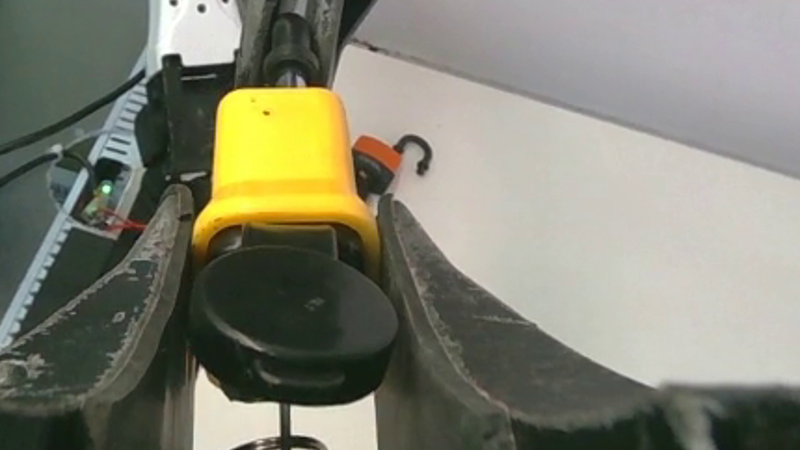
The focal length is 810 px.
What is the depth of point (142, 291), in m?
0.099
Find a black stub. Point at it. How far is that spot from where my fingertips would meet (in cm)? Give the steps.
Where the fingertips would meet: at (294, 214), depth ~ 14.9 cm
Black stub: at (293, 317), depth ~ 9.5 cm
Ahead = object depth - fingertip depth = 9.5 - 14.9 = -5.4 cm
Right of the fingertips ~ 0.0 cm
Down from the fingertips ~ 0.6 cm
Straight-line distance = sqrt(ahead**2 + right**2 + down**2) = sqrt((-5.4)**2 + 0.0**2 + 0.6**2) = 5.4 cm
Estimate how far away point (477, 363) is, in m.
0.077
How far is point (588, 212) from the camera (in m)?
0.712
